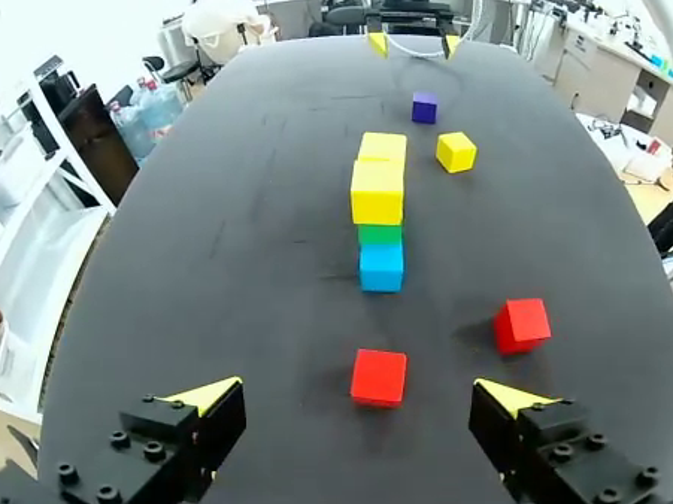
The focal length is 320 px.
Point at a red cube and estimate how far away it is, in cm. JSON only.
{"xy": [379, 370], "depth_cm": 18.1}
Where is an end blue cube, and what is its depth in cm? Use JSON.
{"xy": [379, 261], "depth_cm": 22.1}
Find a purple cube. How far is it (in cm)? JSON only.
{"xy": [426, 102], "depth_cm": 34.3}
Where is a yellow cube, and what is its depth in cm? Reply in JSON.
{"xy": [455, 151], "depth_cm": 28.9}
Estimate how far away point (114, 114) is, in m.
1.27
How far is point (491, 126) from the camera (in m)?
0.37
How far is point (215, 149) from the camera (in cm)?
36.4
